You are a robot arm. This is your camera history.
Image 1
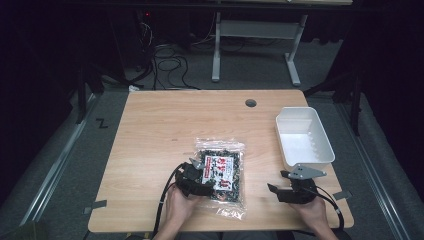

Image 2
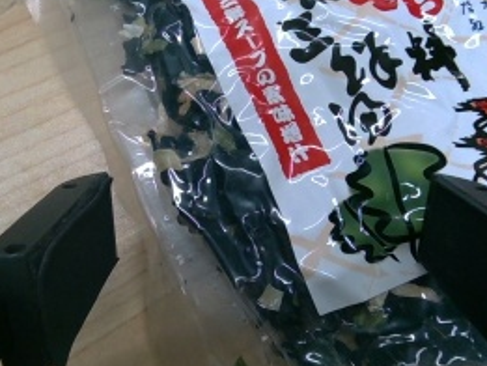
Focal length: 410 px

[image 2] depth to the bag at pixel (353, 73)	4.4 inches
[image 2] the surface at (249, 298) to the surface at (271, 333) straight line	0.4 inches
